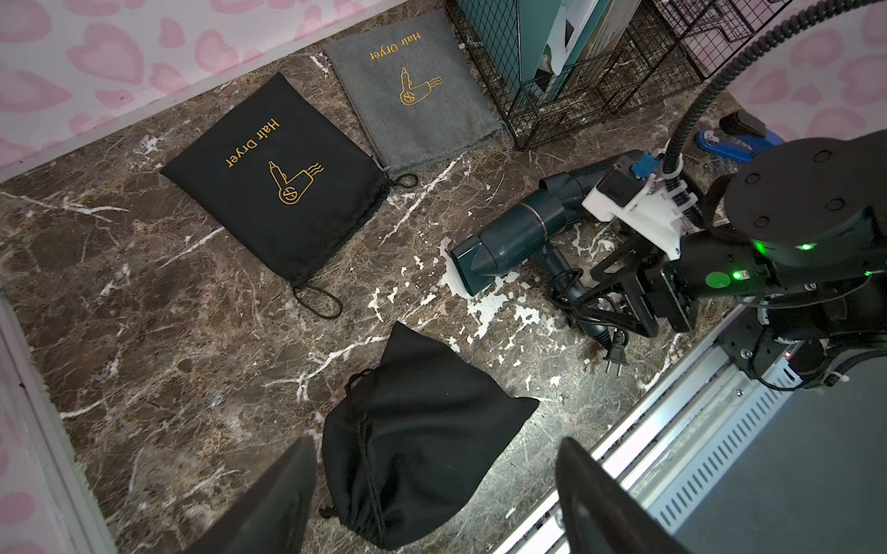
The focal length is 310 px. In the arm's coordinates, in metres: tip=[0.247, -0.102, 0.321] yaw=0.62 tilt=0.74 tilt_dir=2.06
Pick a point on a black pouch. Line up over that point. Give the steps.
Black pouch: at (278, 176)
Spot straight below the gripper: (406, 391)
Offset right in the image ≈ -0.180 m
Offset up in the image ≈ 0.265 m
Image right, in the arm's axes = (cos(yaw), sin(yaw)) = (cos(0.62), sin(0.62)) = (0.814, 0.581)
Image up, in the arm's axes = (-sin(yaw), cos(yaw)) = (-0.581, 0.814)
Move = offset right × image right + offset up × image up = -0.180 × (0.814, 0.581) + 0.265 × (-0.581, 0.814) = (-0.300, 0.111) m
Target = tip + move = (0.247, -0.102) + (-0.300, 0.111) = (-0.053, 0.009) m
Length of the move = √((-0.300)² + 0.111²) = 0.320 m
Lined up before moving (within 0.02 m)? 0.320 ≥ 0.02, so no
